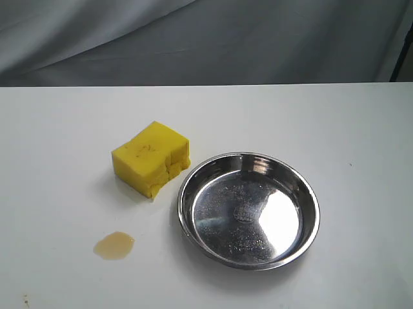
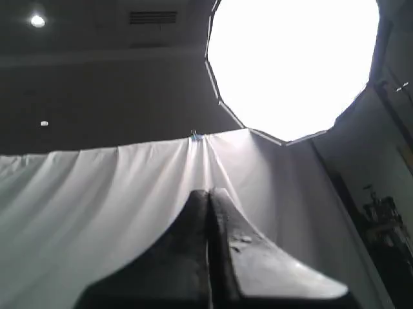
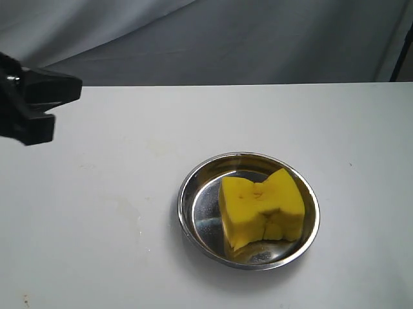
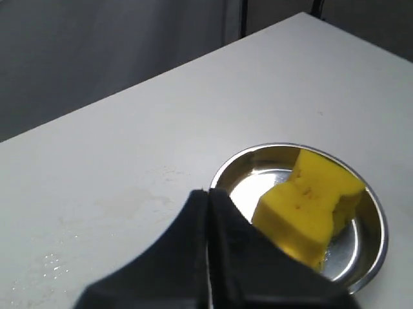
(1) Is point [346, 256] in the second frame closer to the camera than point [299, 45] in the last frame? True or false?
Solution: False.
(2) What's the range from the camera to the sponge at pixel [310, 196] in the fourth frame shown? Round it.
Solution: Approx. 0.4 m.
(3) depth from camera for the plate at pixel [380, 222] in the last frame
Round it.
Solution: Approx. 0.4 m.
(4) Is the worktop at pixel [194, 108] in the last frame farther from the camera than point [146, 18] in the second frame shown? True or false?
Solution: False.
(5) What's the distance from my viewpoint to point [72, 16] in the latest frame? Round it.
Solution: Approx. 1.0 m.
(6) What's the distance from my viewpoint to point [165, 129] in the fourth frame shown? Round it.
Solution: Approx. 0.6 m.
